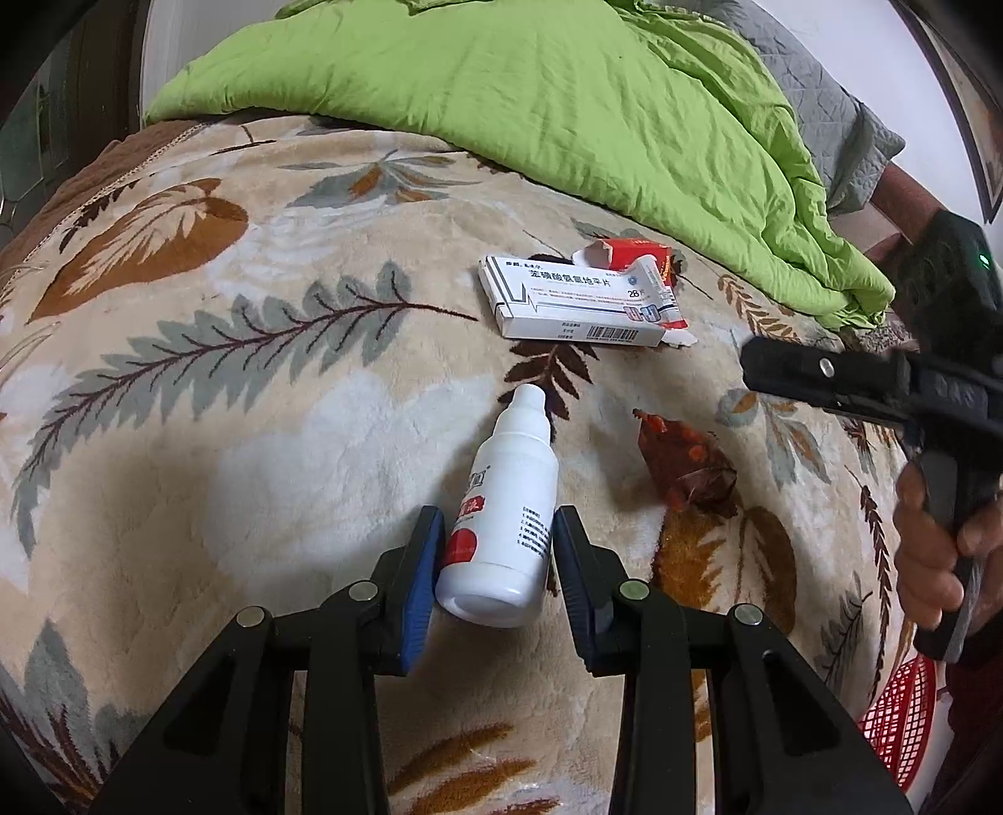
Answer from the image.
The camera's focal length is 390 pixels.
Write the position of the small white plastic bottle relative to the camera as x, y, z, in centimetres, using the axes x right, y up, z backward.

(-0.1, -3.6, -9.2)

